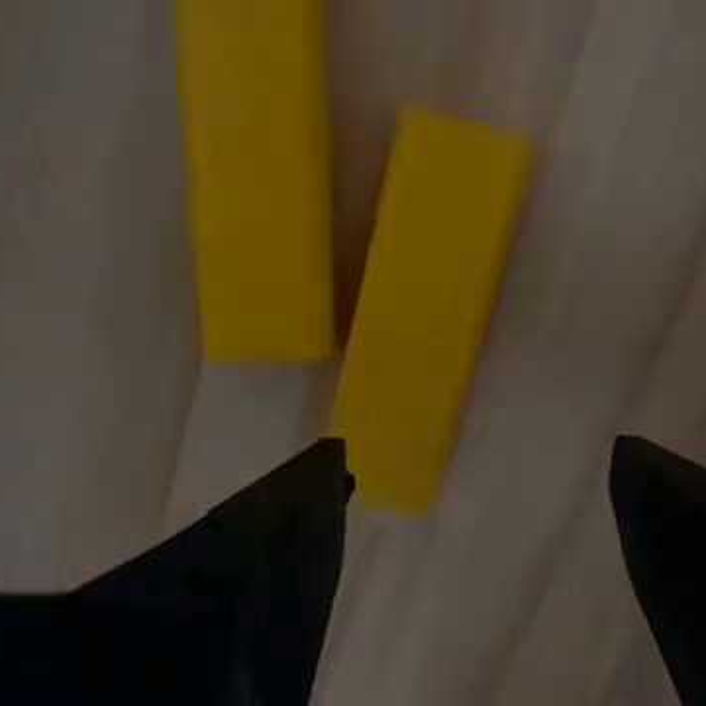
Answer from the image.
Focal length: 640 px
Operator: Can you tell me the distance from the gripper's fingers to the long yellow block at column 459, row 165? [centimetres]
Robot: 5 centimetres
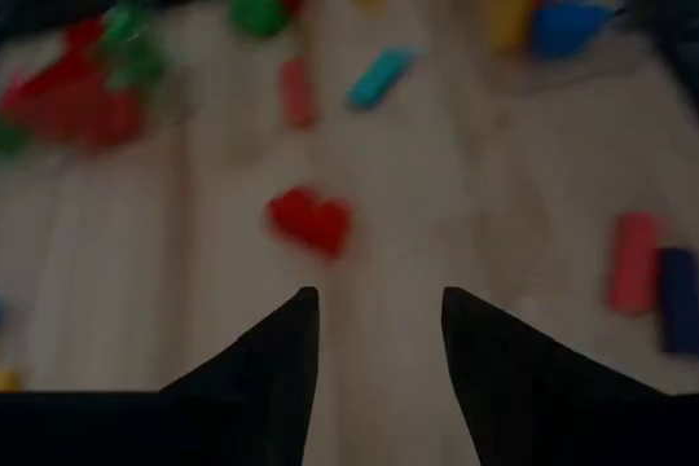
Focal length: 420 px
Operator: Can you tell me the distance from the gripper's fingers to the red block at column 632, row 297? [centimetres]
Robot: 26 centimetres
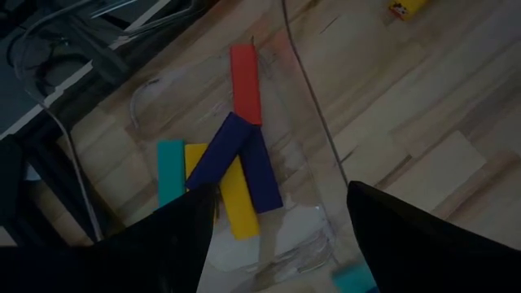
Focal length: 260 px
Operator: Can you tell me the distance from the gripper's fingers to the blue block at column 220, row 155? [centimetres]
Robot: 12 centimetres
